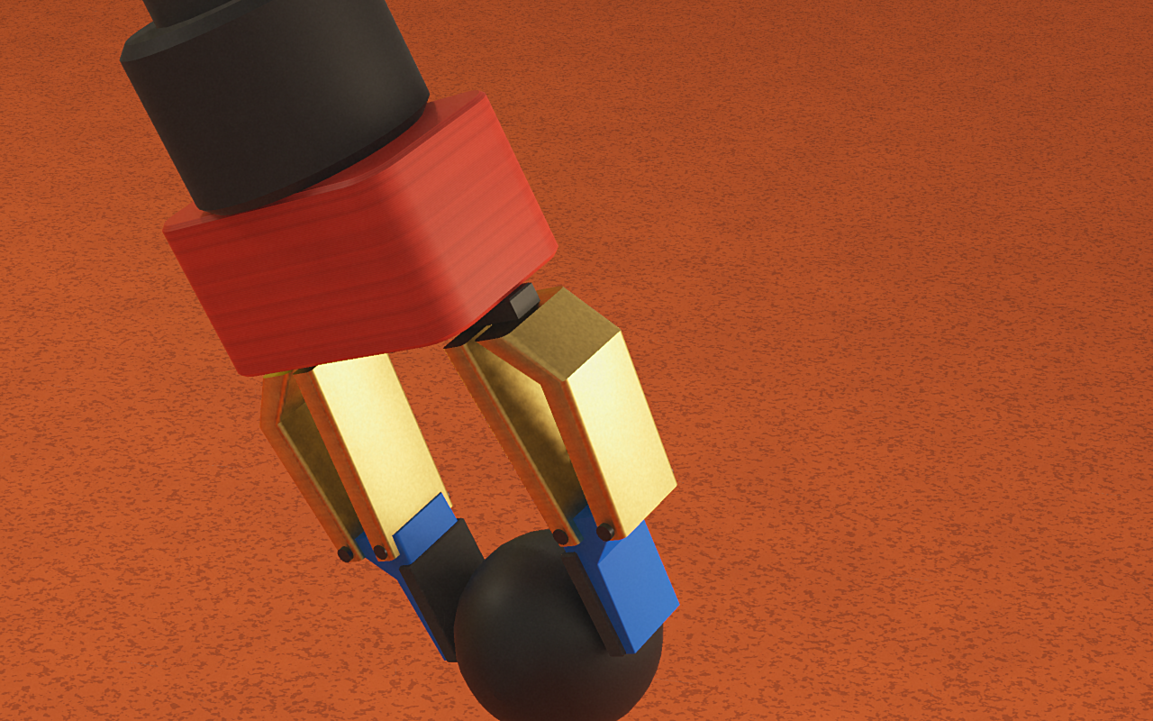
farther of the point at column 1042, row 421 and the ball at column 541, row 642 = point at column 1042, row 421
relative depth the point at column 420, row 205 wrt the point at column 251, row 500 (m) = -0.870
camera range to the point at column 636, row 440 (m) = 0.573
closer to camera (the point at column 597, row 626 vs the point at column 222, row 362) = point at column 597, row 626
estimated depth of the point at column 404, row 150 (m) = 0.544
